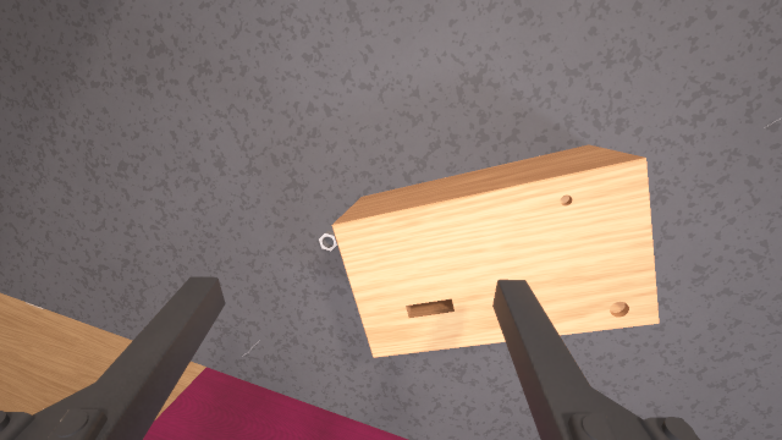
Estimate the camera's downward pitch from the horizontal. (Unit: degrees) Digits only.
71
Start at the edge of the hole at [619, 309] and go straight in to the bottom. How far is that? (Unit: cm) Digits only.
0.3
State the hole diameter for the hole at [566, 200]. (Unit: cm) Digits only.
0.4
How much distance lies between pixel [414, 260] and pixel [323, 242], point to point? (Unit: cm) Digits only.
7.7
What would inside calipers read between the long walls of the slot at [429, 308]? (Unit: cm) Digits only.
0.6
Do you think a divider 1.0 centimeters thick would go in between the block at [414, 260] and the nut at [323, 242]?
yep
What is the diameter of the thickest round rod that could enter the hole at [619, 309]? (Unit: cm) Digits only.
0.7
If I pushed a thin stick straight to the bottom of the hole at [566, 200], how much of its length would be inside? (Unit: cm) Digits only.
0.3
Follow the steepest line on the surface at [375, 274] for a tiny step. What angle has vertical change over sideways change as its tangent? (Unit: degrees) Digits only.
0
